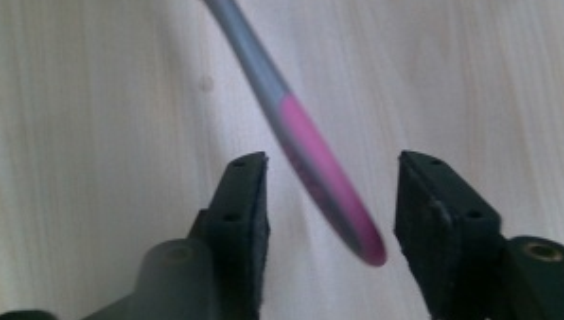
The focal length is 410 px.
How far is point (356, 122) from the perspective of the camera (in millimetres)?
172

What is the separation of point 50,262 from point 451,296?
0.13m

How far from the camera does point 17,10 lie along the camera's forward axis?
15.4cm

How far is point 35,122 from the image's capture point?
149 mm

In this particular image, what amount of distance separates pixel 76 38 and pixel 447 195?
5.67 inches

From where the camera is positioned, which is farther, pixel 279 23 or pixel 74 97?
pixel 279 23

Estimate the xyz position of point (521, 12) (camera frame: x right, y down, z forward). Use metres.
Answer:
(0.119, -0.074, 0.199)

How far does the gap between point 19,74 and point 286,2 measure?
0.348ft

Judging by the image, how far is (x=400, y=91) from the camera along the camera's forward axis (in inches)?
7.03

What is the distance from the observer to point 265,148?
6.42 inches

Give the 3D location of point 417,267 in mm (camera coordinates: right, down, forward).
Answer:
(30, 24, 89)

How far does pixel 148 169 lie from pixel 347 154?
7.8 centimetres

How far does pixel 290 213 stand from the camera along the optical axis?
0.16 metres

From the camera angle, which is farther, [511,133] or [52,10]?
[511,133]

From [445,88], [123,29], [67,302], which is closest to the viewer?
[67,302]

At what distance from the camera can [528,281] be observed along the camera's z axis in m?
0.06

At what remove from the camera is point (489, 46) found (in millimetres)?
192

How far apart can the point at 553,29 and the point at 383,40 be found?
3.73 inches

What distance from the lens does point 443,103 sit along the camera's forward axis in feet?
0.59

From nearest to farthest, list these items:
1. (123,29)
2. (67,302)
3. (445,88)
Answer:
(67,302), (123,29), (445,88)

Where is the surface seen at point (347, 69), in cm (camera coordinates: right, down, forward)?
(2.8, -3.9, 17.6)

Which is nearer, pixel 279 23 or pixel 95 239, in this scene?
pixel 95 239

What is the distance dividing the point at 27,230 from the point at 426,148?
15.6cm
